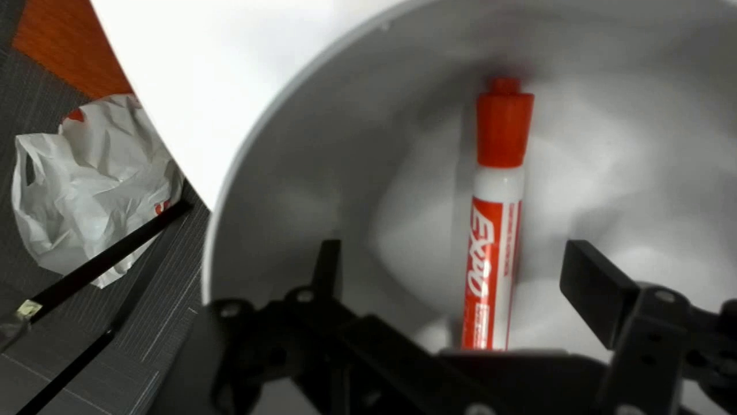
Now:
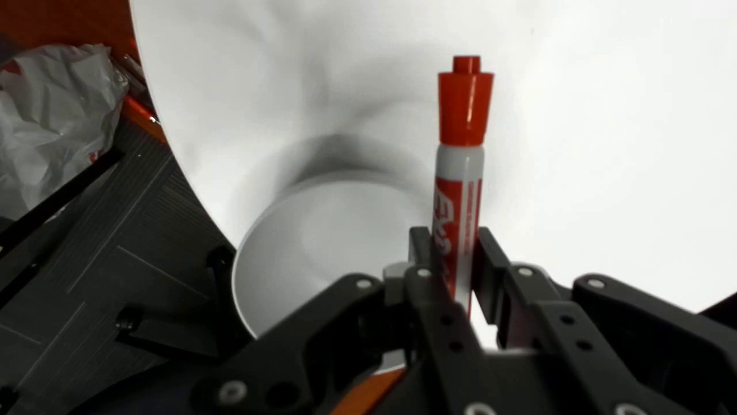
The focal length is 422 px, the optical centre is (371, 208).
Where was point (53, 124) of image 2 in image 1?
[112, 169]
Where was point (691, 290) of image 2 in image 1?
out of view
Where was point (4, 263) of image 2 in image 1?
[82, 330]
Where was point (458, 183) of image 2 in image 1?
moved
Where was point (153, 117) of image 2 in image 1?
hidden
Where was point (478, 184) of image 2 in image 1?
moved
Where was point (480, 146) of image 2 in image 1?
moved
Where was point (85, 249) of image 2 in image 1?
[157, 313]
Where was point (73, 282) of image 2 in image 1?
[146, 349]
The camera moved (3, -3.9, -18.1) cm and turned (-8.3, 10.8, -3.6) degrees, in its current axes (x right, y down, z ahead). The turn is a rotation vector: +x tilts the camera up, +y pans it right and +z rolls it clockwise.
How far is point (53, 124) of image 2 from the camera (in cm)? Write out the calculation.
Same point in image 1: (112, 169)
Lens distortion: small
Without the rotation = (112, 169) rotated by (8.3, -10.8, 3.6) degrees = (-18, 72)
Disparity in x = -18 - 53 = -71 px
Pixels from centre = -18 - 371 = -389 px
Depth = (focal length × move right - pixels from centre × move ahead) / disparity = (422 × 3 - (-389) × (-18.1)) / (-71) = (1266 - 7040.9) / (-71) = -5774.9 / (-71) = 81.3 cm
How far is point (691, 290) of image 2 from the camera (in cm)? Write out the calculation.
Same point in image 1: out of view, so can't triangulate
Depth by eye ≈ 42.7 cm
